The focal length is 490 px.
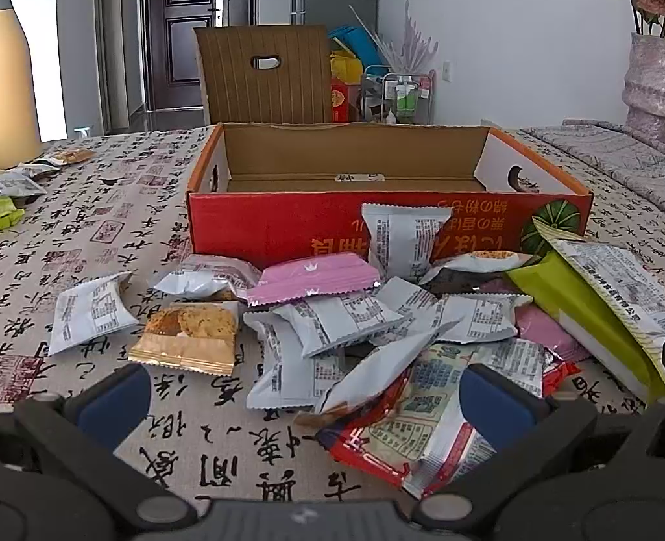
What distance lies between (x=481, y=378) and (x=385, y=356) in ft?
0.280

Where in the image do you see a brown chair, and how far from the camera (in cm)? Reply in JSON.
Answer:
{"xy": [264, 75], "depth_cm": 125.3}

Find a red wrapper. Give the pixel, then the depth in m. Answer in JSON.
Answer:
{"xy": [400, 432], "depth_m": 0.200}

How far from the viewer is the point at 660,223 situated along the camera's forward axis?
1.635 ft

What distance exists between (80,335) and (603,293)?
32.9 centimetres

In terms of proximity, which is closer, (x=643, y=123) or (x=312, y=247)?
(x=312, y=247)

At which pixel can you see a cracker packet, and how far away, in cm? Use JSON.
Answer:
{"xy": [186, 341], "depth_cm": 26.0}

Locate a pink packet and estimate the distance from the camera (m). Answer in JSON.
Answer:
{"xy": [313, 277], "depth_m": 0.284}

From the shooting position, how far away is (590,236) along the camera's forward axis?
17.87 inches

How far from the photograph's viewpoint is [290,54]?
4.175 ft

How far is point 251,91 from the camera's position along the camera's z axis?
4.103 ft

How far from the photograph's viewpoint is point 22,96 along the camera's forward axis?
23.01 inches

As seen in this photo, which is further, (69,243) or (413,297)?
(69,243)

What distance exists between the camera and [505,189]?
0.505 meters

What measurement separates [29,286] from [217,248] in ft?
0.533

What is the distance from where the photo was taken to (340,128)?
20.94 inches

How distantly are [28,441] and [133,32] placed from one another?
473.5 cm

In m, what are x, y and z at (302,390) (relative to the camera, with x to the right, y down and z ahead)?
(-0.015, 0.061, 0.240)

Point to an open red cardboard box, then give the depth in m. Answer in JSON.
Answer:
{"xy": [283, 221], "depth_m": 0.339}

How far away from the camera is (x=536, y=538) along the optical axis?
52 millimetres

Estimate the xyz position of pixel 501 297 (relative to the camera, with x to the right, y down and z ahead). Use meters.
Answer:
(0.104, 0.017, 0.285)
